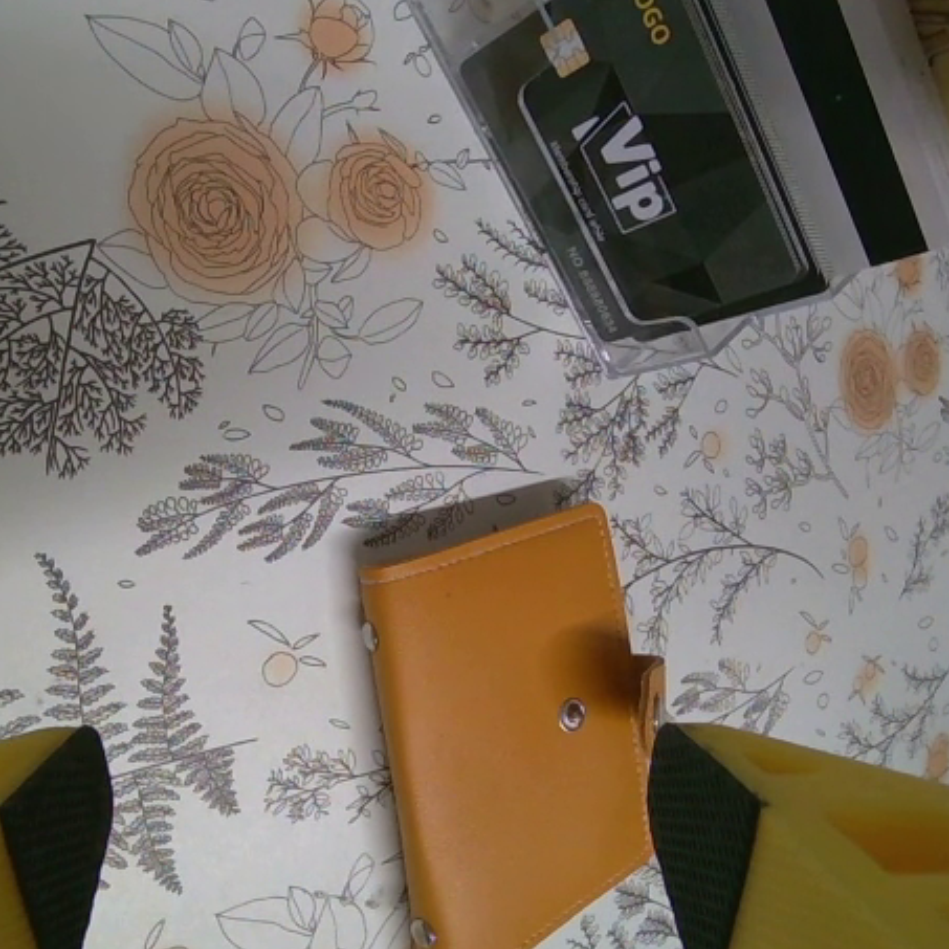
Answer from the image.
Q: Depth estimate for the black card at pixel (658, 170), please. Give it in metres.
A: 0.199 m
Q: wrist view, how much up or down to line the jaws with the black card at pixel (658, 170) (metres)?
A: 0.050 m up
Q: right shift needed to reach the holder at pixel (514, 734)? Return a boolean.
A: true
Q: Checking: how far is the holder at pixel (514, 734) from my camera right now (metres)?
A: 0.202 m
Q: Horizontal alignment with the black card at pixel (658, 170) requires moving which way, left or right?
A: right
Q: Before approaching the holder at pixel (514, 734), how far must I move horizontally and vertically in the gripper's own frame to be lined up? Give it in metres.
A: 0.035 m right, 0.077 m down
